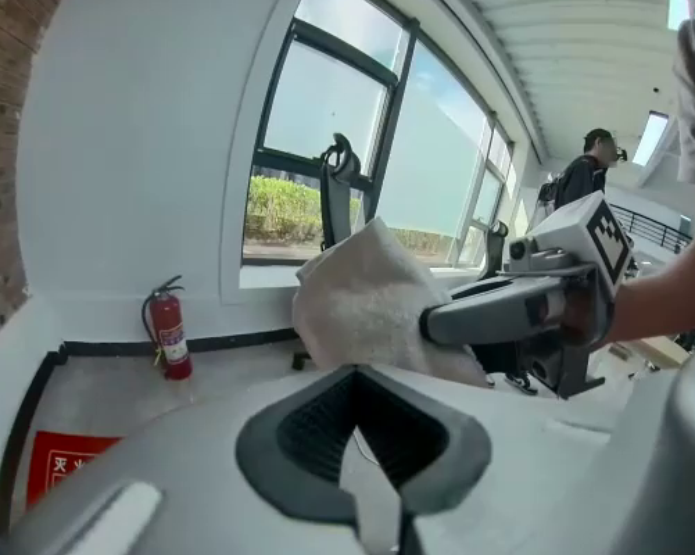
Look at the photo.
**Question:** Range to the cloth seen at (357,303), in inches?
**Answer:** 6

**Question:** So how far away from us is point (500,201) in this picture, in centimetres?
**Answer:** 287

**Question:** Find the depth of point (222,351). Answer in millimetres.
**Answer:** 1069

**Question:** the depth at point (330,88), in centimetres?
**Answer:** 105

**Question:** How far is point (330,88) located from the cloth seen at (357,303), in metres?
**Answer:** 1.54

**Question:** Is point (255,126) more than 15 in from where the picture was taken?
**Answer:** Yep.

